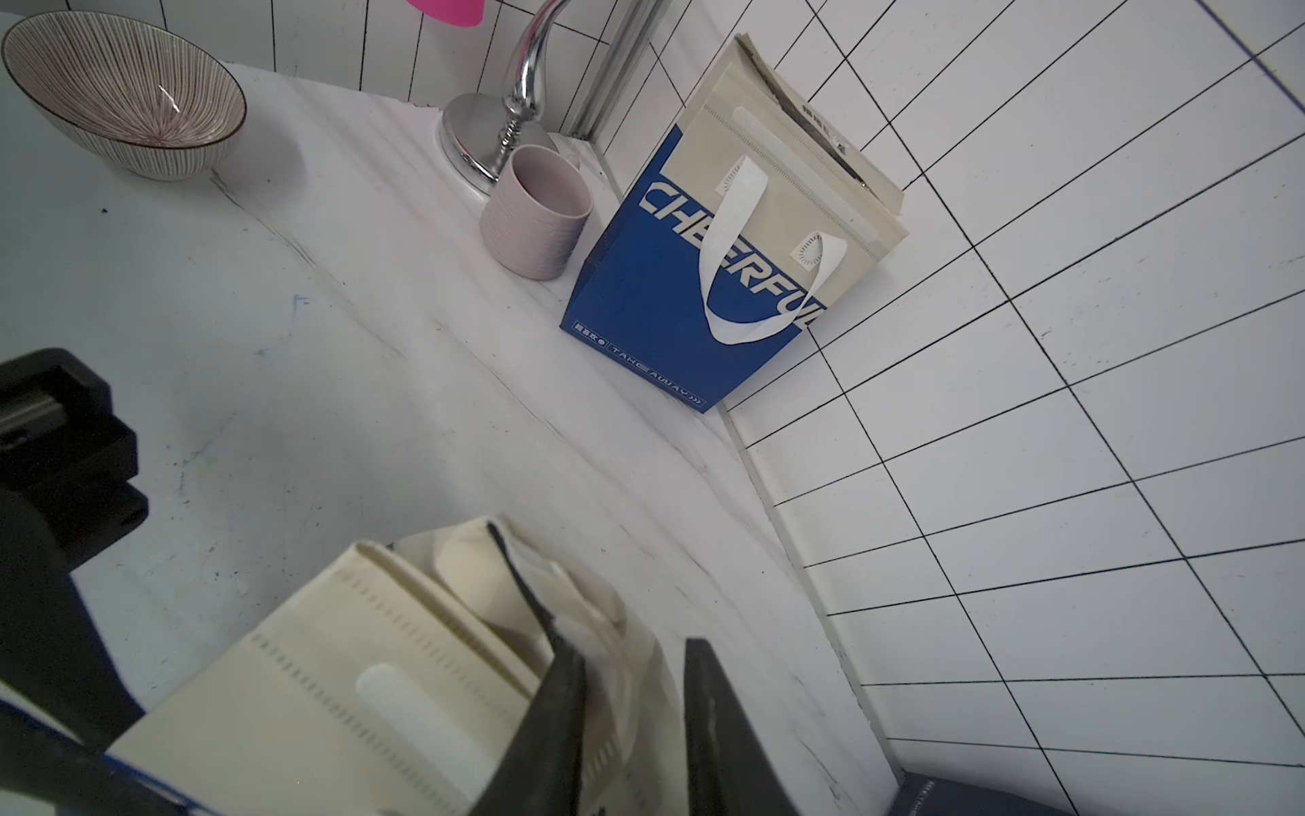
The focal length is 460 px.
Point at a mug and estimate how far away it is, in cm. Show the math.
Pixel: (537, 216)
Edges: (509, 269), (562, 157)
Span in the image = sqrt((562 - 509)^2 + (269 - 157)^2) = 124 px
Real span ≈ 12.4 cm
Distance from the camera = focal length * real span / span in the image = 460 * 12.4 / 124 = 46.0 cm
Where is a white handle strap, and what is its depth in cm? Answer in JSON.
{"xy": [731, 332], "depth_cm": 44.5}
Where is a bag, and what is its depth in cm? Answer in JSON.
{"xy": [745, 230], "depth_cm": 38.5}
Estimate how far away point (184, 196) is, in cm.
34.8
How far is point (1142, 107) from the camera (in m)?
0.32
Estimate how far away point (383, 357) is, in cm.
38.0
